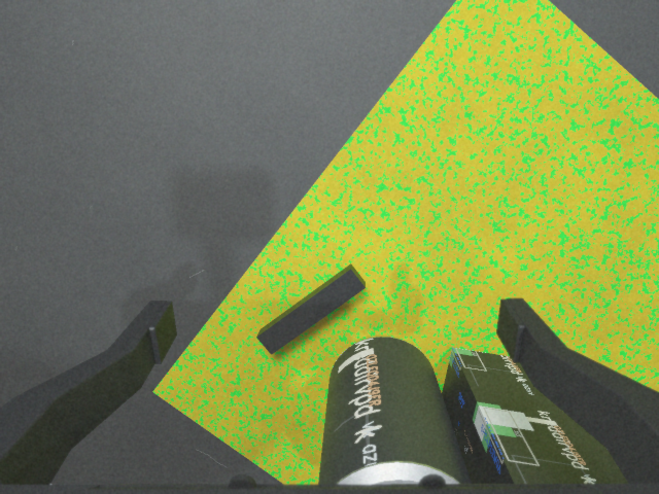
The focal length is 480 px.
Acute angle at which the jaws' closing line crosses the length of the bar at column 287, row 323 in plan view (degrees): 37
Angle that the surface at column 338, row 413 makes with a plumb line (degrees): 0
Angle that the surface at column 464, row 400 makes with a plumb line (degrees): 0
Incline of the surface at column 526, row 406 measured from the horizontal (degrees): 90
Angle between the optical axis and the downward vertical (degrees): 14
